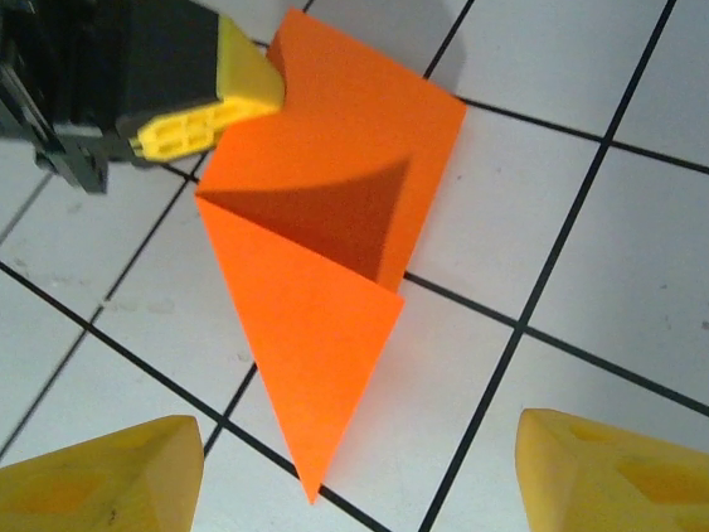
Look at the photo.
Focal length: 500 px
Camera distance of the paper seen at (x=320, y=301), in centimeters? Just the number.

19.9

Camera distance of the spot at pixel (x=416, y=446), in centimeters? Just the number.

20.8

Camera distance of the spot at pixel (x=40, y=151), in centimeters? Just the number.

18.6

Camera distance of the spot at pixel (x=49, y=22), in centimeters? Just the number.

15.2

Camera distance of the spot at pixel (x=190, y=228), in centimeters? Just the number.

27.5

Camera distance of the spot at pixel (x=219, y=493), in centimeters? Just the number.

21.9

